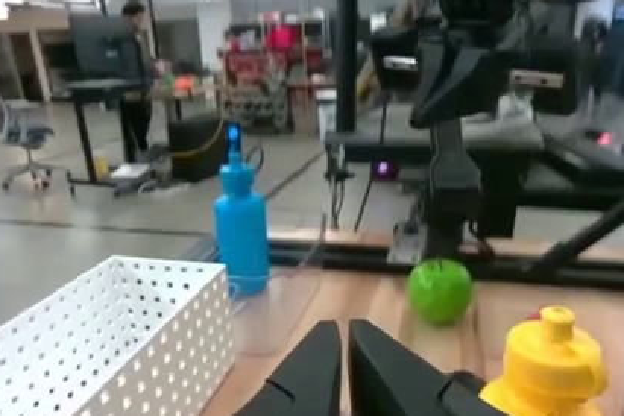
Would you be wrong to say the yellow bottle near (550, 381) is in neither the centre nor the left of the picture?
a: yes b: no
b
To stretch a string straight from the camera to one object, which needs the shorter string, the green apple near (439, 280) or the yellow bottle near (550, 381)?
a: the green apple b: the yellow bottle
b
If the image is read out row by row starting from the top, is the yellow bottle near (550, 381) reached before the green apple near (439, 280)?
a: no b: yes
a
